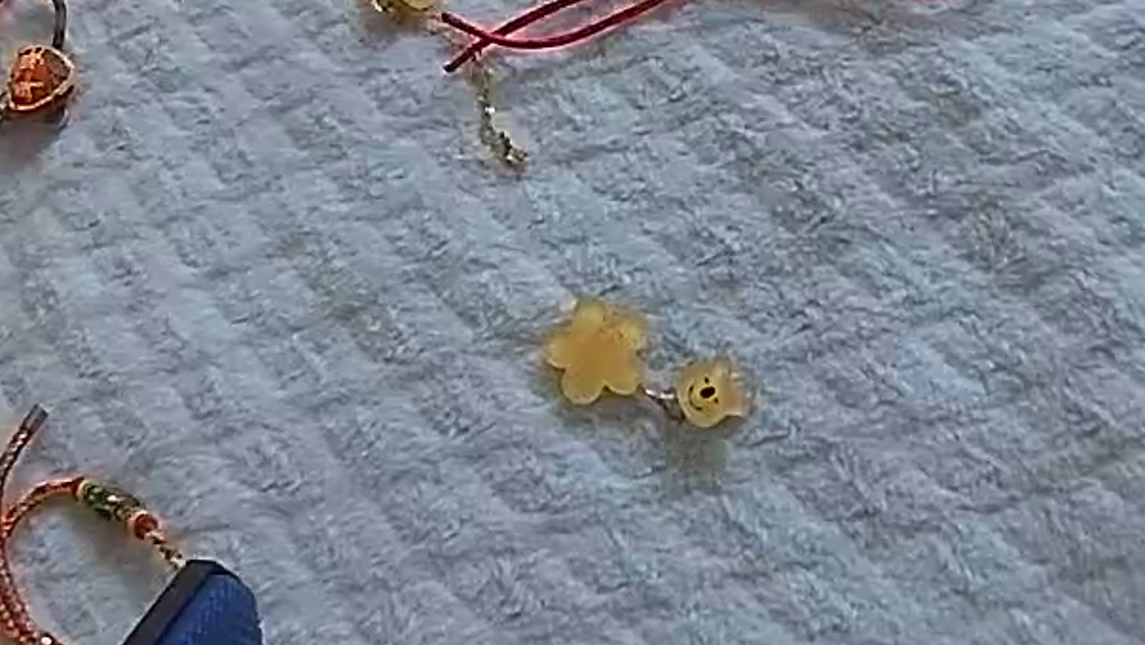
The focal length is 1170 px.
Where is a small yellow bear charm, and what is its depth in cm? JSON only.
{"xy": [598, 346], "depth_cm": 22.0}
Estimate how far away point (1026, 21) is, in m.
0.24
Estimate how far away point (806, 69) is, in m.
0.24
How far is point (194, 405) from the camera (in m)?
0.23
